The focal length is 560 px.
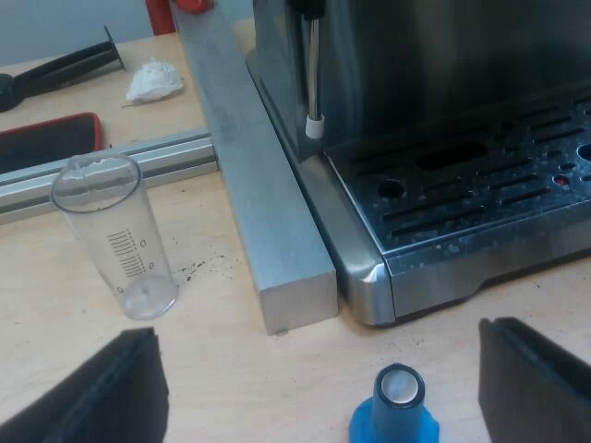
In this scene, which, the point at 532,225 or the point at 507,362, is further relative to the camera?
the point at 532,225

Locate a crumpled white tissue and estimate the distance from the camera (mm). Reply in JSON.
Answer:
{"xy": [151, 80], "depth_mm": 568}

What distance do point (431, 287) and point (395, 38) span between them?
0.168 m

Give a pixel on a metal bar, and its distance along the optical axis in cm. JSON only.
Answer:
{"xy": [254, 175], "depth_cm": 41.8}

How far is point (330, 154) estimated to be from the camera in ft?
1.372

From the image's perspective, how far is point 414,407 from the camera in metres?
0.271

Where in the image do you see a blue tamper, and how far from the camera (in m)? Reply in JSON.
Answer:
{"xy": [397, 411], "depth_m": 0.271}

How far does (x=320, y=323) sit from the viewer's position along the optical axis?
1.261ft

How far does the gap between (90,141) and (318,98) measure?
24.6 centimetres

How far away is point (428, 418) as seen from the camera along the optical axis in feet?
1.039

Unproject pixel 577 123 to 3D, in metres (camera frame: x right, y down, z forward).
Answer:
(0.206, -0.085, 0.424)

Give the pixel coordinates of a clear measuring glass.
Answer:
(115, 236)

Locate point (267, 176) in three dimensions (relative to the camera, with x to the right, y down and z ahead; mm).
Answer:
(-27, -44, 417)

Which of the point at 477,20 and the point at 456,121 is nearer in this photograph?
the point at 477,20

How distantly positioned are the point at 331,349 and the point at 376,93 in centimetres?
18.3

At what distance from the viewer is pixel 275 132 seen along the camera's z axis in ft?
1.505

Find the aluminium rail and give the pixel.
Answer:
(138,159)

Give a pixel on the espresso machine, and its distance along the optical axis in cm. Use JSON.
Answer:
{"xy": [479, 185], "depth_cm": 38.6}

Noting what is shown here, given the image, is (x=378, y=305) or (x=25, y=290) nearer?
(x=378, y=305)

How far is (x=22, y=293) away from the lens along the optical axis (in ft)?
1.387

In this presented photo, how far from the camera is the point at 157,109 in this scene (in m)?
0.572

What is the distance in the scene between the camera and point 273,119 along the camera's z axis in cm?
47.0

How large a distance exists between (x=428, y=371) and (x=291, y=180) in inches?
6.45
